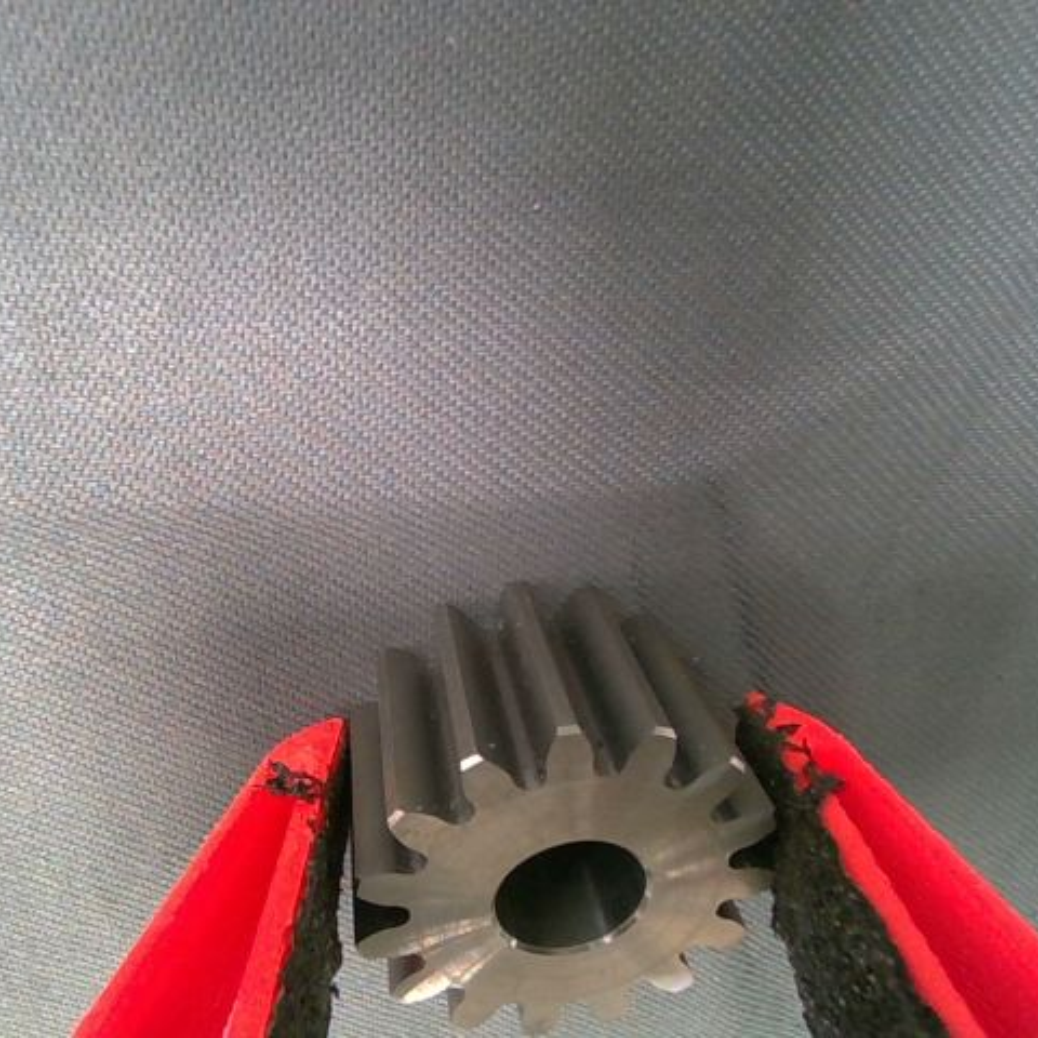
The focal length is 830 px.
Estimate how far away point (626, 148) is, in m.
0.078
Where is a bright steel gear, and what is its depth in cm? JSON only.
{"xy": [559, 801], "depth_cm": 7.4}
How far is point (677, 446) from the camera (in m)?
0.092
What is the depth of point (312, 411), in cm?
8.5
